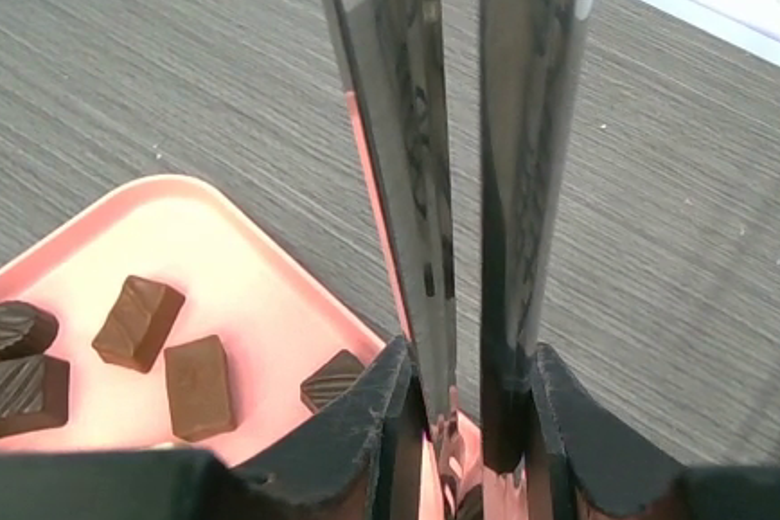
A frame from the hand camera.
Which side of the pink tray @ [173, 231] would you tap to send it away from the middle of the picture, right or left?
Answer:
Right
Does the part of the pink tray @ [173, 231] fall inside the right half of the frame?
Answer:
No
